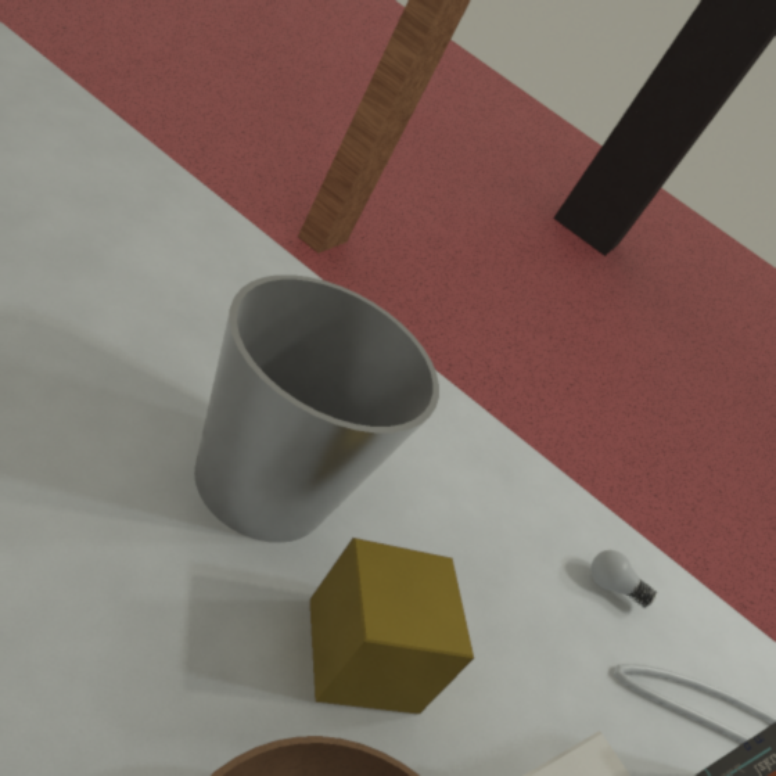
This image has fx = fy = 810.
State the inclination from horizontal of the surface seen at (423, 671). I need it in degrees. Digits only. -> 90
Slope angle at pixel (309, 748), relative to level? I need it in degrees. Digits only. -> 85
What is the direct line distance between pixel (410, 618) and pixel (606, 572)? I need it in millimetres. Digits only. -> 162
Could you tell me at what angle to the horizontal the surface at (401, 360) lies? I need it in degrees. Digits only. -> 81
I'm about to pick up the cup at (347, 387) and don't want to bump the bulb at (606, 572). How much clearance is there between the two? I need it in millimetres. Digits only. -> 145
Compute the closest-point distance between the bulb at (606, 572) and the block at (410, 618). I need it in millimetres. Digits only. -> 122
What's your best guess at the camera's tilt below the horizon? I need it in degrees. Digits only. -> 34
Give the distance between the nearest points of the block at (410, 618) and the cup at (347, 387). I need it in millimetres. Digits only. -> 22
